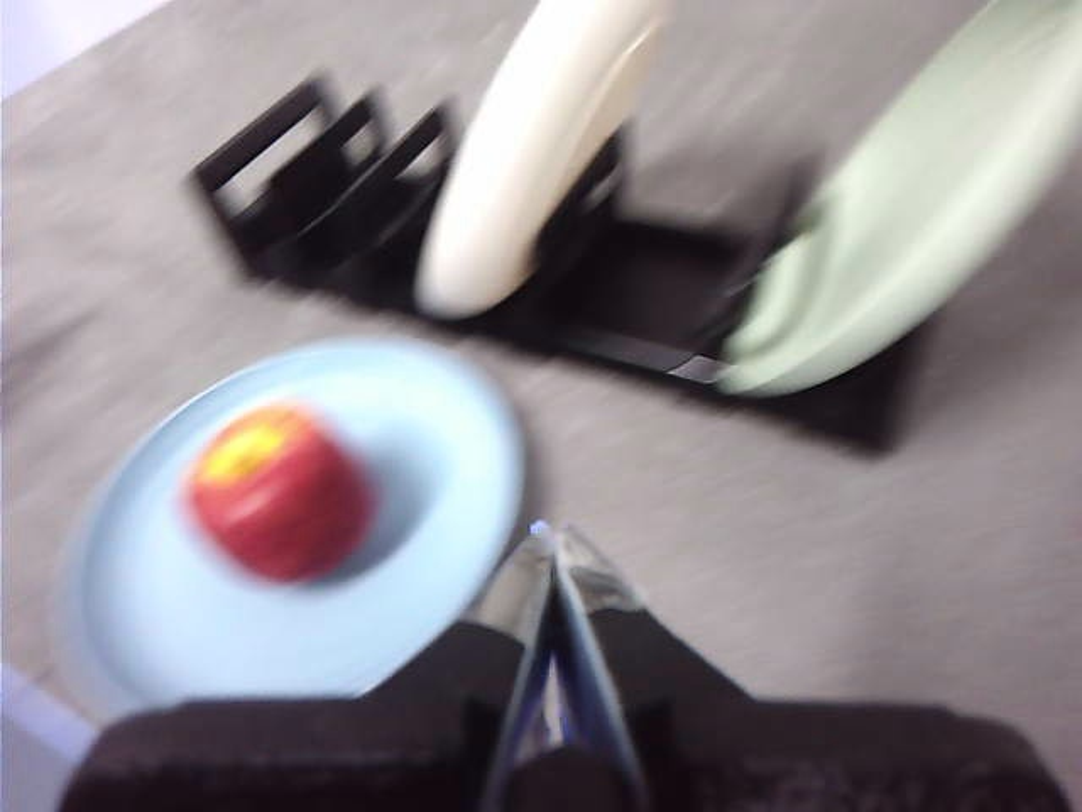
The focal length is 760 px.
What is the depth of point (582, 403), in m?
0.386
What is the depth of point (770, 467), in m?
0.345
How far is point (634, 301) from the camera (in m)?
0.420
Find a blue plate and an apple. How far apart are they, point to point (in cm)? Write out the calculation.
Blue plate: pixel (442, 459), depth ≈ 36.6 cm
Apple: pixel (279, 488), depth ≈ 28.5 cm
Offset across the image ≈ 4.8 cm
Depth offset = 36.6 - 28.5 = 8.1 cm
Total distance = √(offset across the image² + depth offset²) = √(4.8² + 8.1²) = 9.4 cm
